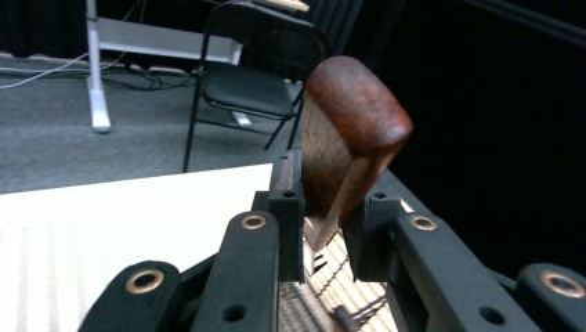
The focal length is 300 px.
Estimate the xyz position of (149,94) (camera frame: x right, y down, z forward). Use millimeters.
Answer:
(-837, -418, 1747)

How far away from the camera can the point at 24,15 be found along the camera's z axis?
1.499 metres

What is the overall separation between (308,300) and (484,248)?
921 millimetres

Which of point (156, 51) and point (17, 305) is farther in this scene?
point (156, 51)

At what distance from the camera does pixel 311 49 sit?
1011 mm

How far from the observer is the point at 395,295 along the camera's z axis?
7.3cm

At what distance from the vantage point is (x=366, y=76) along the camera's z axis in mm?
60

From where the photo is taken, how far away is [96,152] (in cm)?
126.6

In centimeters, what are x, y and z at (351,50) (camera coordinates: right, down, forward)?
(27.8, -54.9, 142.2)

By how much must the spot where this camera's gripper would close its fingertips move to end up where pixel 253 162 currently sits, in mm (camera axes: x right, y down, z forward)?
(-213, -27, 1434)

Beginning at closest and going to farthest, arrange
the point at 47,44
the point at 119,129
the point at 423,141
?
the point at 423,141 < the point at 119,129 < the point at 47,44

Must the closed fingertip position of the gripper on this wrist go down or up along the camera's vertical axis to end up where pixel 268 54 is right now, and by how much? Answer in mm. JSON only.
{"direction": "up", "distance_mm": 392}

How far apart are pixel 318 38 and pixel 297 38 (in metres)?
0.068

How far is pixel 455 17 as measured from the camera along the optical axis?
43.29 inches

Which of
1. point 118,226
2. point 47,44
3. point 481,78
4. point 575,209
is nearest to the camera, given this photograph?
point 118,226

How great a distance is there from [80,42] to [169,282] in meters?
2.113

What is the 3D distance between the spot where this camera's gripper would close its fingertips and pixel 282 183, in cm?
2.9

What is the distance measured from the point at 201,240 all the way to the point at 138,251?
0.075 meters

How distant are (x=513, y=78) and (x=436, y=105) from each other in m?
0.283

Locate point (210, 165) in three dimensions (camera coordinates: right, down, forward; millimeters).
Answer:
(-392, -5, 1427)

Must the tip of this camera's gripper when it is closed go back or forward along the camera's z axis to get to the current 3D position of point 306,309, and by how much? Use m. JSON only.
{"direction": "forward", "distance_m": 0.255}

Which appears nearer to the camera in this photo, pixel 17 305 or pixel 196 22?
pixel 17 305

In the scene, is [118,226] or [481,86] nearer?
[118,226]

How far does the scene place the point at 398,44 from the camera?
1311 mm

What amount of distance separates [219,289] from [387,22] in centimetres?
148.9

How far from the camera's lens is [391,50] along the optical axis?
1341 millimetres

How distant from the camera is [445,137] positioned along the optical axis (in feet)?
3.800
